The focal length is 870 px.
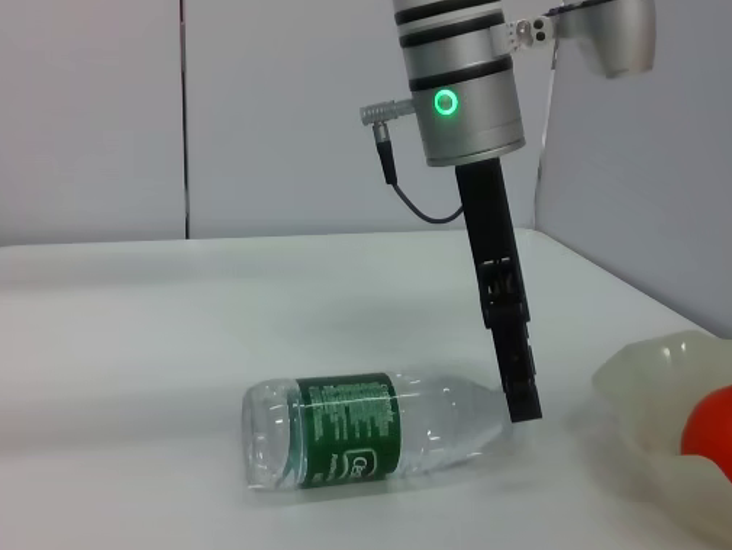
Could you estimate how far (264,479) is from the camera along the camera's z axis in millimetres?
489

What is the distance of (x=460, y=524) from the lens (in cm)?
48.1

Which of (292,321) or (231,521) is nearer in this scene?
(231,521)

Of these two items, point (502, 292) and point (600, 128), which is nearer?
point (502, 292)

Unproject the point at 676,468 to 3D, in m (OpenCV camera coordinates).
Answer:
(0.164, 0.102, 0.458)

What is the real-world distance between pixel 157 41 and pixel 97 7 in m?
0.06

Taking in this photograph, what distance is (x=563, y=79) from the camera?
0.98m

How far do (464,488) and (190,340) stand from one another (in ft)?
0.90

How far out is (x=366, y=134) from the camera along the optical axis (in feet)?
3.14

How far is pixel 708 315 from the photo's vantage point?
0.78 metres

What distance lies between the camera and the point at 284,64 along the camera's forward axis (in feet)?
2.99

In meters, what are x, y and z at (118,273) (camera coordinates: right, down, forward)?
(-0.226, -0.001, 0.818)

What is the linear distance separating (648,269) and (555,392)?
271 mm

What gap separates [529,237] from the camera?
1008 mm

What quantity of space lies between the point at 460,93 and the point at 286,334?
1.140 ft

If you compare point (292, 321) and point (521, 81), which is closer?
point (292, 321)

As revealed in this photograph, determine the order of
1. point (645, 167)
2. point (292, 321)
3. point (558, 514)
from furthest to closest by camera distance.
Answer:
1. point (645, 167)
2. point (292, 321)
3. point (558, 514)

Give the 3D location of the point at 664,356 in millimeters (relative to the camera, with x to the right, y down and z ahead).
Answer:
(202, 55, 586)

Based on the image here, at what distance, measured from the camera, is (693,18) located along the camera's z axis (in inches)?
30.69

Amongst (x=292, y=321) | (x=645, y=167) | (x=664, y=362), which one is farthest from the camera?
(x=645, y=167)

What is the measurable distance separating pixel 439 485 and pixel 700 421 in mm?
163

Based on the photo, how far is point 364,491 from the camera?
0.51 meters

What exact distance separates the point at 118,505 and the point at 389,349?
26.9 centimetres
